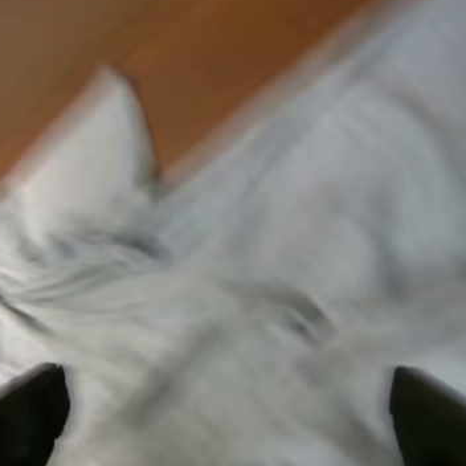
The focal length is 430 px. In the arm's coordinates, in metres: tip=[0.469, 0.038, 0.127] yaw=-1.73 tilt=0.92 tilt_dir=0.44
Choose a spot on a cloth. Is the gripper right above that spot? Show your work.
Cloth: pixel (411, 229)
Spot straight below the gripper: (402, 370)
Offset right in the picture ~ 0.011 m
Offset up in the picture ~ 0.065 m
Picture right, in the arm's axes = (cos(yaw), sin(yaw)) = (cos(-1.73), sin(-1.73)) = (-0.159, -0.987)
Picture up, in the arm's axes = (-sin(yaw), cos(yaw)) = (0.987, -0.159)
Move = offset right * picture right + offset up * picture up = 0.011 * (-0.159, -0.987) + 0.065 * (0.987, -0.159) = (0.062, -0.021) m
Goal = tip + move = (0.469, 0.038) + (0.062, -0.021) = (0.531, 0.017) m
Distance to move = sqrt(0.062**2 + (-0.021)**2) = 0.065 m
Lined up (within 0.02 m)? 0.065 >= 0.02, so no
